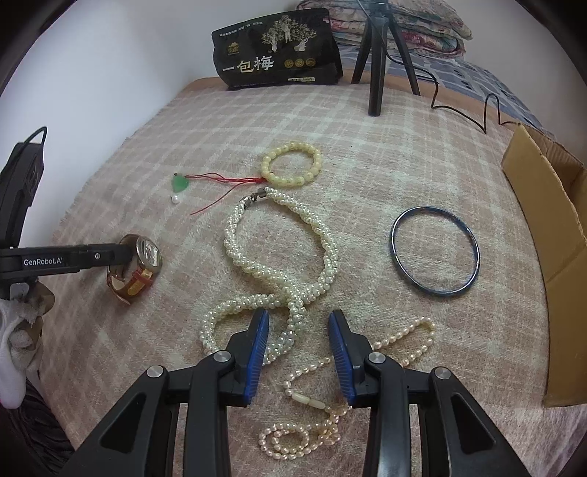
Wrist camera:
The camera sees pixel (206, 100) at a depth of 35 cm.
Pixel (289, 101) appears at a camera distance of 27 cm.
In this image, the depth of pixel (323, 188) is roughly 17 cm.
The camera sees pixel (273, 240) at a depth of 15 cm.
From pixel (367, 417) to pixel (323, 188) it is 16 cm.
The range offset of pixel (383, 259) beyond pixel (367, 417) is 4 cm.
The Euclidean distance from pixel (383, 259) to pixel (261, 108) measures 28 cm.
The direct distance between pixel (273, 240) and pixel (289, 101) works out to 24 cm.
